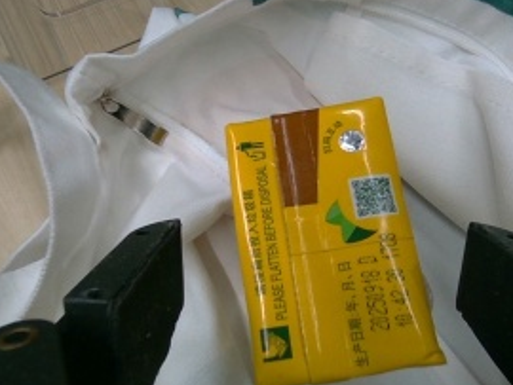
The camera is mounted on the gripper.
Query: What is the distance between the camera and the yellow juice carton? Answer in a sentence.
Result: The yellow juice carton sits about 89 millimeters away.
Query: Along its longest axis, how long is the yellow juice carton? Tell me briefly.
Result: Probably 62 millimeters.
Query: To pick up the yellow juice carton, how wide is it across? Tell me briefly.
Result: Maybe 38 millimeters.
